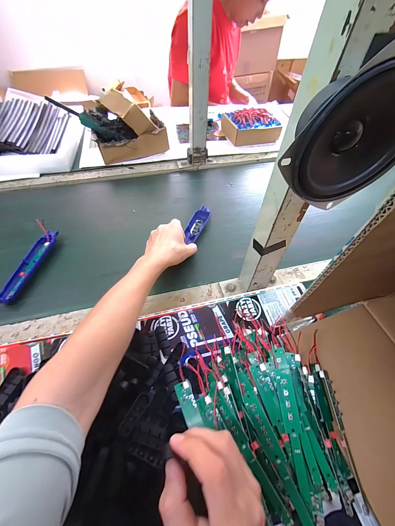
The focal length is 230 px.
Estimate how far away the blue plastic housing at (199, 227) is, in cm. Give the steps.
Opposite edges: (206, 208), (185, 243)
Physical size ≈ 9.7 cm
Apparent size = √((206 - 185)² + (243 - 208)²) = 41 px
Distance from the camera = focal length · physical size / apparent size = 230 · 9.7 / 41 = 54.4 cm
